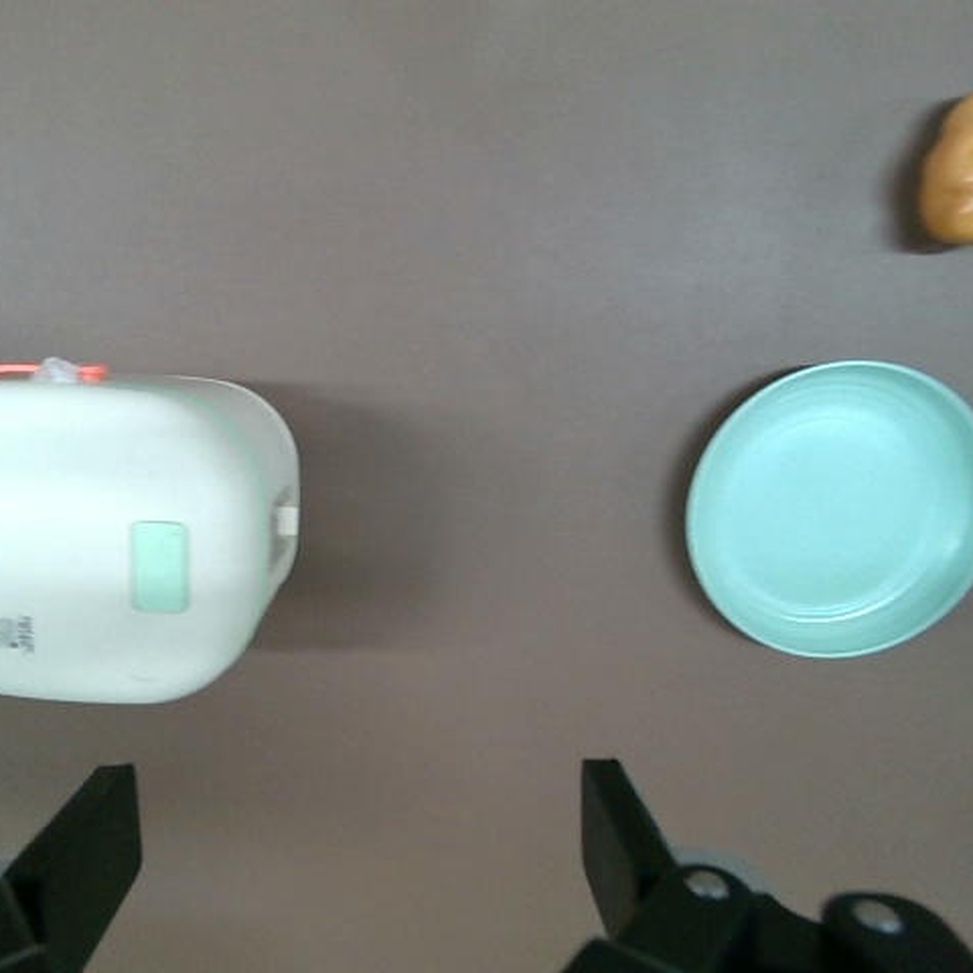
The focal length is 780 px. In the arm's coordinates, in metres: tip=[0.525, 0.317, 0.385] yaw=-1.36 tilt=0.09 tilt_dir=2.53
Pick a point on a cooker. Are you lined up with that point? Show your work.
Cooker: pixel (86, 540)
Spot straight below the gripper: (443, 457)
Offset right in the picture ≈ -0.162 m
Offset up in the picture ≈ -0.009 m
Picture right, in the arm's axes = (cos(yaw), sin(yaw)) = (cos(-1.36), sin(-1.36)) = (0.209, -0.978)
Picture up, in the arm's axes = (-sin(yaw), cos(yaw)) = (0.978, 0.209)
Move = offset right × picture right + offset up × picture up = -0.162 × (0.209, -0.978) + (-0.009) × (0.978, 0.209) = (-0.043, 0.157) m
New position = tip + move = (0.525, 0.317) + (-0.043, 0.157) = (0.482, 0.474) m
Distance to move = √((-0.043)² + 0.157²) = 0.163 m
Lined up (within 0.02 m)? 0.163 ≥ 0.02, so no
